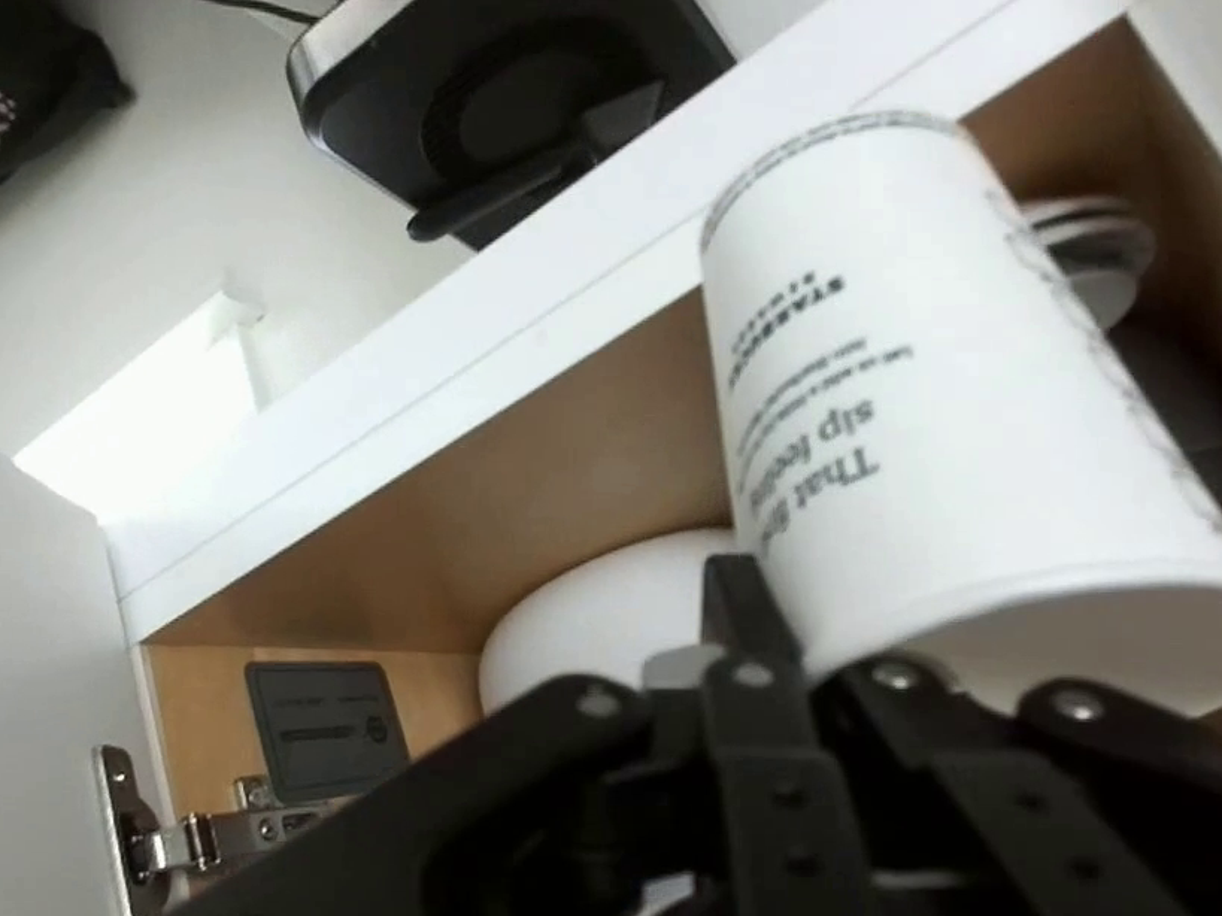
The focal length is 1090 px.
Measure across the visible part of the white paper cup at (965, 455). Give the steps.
Physical size ≈ 6.0 cm
Endpoints: (775, 595), (1110, 349)
Size in pixels = √((1110 - 775)² + (595 - 349)²) = 416 px
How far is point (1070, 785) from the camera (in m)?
0.099
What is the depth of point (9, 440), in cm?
106.2
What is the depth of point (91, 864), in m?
0.311
